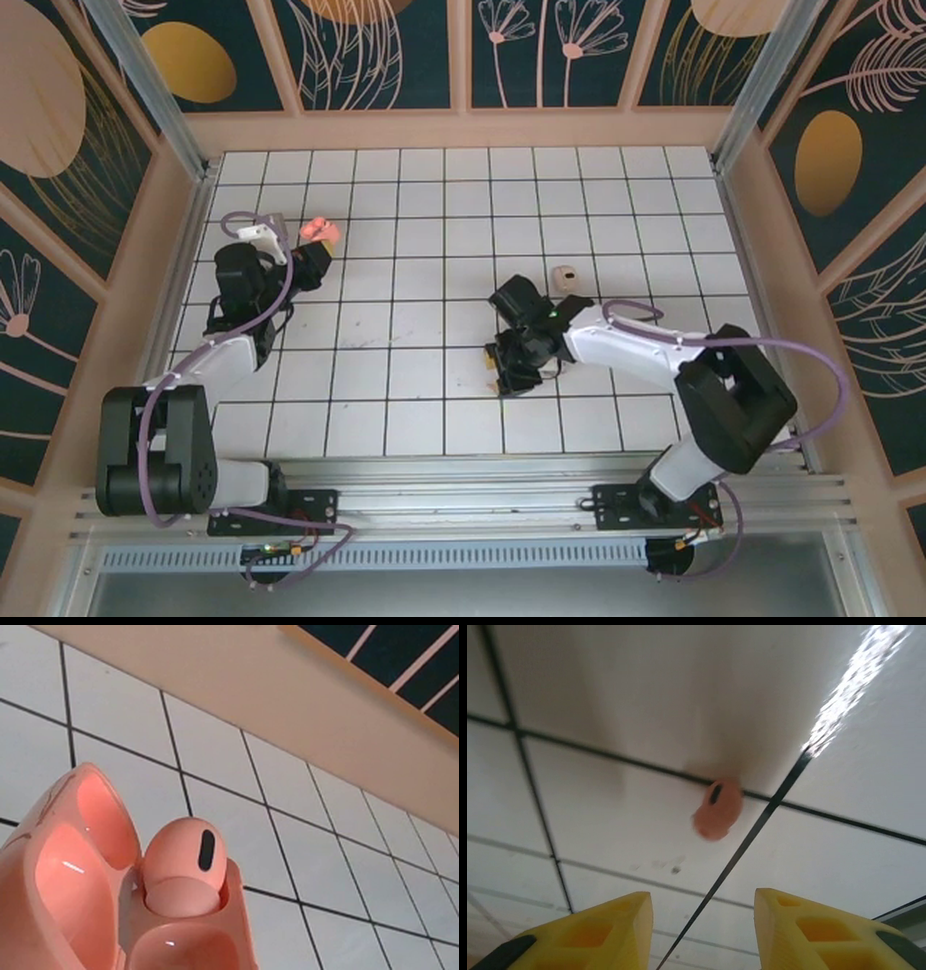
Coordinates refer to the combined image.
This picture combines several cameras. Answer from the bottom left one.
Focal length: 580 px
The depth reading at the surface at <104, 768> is 15.8 inches.
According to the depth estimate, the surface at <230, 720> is 22.8 inches from the camera.
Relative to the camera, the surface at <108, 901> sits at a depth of 3.4 inches.
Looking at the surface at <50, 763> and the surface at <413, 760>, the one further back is the surface at <413, 760>.
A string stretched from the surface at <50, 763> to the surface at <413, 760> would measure 18.3 inches.
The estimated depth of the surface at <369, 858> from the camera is 24.0 inches.
